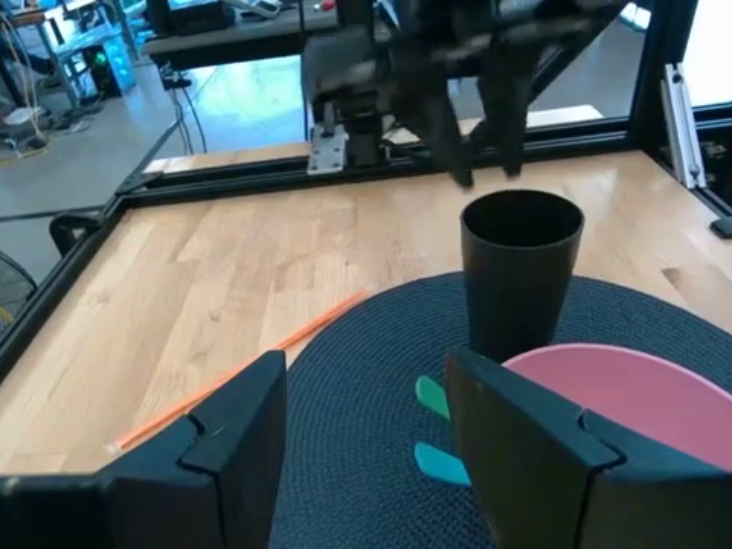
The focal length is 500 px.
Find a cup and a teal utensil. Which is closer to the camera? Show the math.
Cup: at (520, 223), depth: about 36.1 cm
Teal utensil: at (429, 391), depth: about 26.8 cm
Compare the depths: 26.8 < 36.1
Closer: teal utensil
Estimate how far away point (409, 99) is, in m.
0.284
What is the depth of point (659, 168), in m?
0.601
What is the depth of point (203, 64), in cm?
104.9
